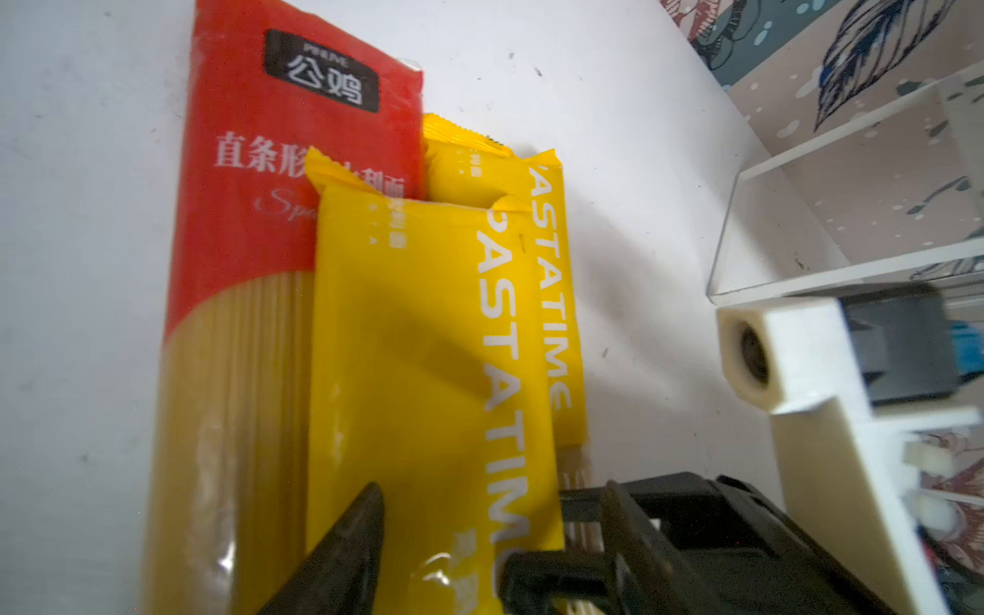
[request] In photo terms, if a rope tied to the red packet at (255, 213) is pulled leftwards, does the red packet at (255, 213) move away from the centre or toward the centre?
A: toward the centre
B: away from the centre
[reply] B
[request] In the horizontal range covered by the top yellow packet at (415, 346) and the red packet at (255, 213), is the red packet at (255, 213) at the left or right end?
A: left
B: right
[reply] A
